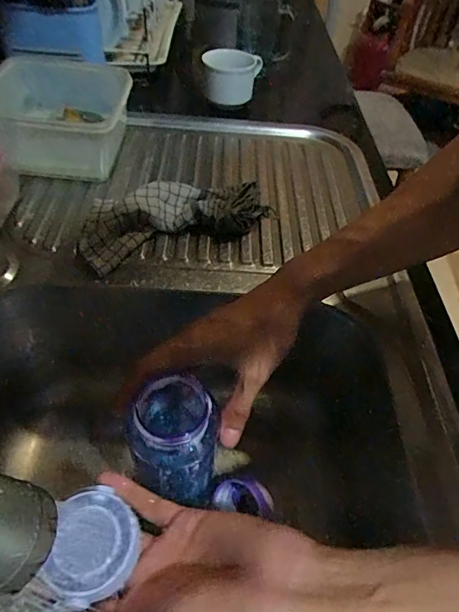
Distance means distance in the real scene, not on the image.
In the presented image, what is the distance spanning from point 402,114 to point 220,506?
4.335 ft

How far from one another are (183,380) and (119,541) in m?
0.133

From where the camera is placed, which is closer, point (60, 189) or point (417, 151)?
point (60, 189)

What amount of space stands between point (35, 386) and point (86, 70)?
0.418 metres

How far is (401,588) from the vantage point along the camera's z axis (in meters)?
0.214

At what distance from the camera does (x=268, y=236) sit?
1.669ft

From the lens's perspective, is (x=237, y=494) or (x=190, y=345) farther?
(x=237, y=494)

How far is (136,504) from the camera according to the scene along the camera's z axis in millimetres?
301

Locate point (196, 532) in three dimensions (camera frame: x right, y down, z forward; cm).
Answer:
(-2.1, 14.5, 27.6)

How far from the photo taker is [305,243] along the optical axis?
1.662ft

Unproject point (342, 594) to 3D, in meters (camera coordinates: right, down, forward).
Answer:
(0.057, 0.145, 0.216)

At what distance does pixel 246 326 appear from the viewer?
0.360m

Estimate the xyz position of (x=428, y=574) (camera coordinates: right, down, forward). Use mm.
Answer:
(100, 135, 217)

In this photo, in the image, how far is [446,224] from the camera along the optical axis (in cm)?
37.5

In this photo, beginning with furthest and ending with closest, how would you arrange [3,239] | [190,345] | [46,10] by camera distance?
1. [46,10]
2. [3,239]
3. [190,345]

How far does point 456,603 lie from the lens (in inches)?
8.05

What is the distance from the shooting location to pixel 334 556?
0.769ft

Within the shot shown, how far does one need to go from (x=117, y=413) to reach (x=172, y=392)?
0.204 m

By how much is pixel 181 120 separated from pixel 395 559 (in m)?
0.646

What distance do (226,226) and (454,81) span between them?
6.894ft

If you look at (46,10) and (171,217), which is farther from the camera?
(46,10)

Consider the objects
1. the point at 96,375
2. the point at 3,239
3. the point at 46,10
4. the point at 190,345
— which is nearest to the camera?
the point at 190,345

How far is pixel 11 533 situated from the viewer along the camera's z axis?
19.8 cm
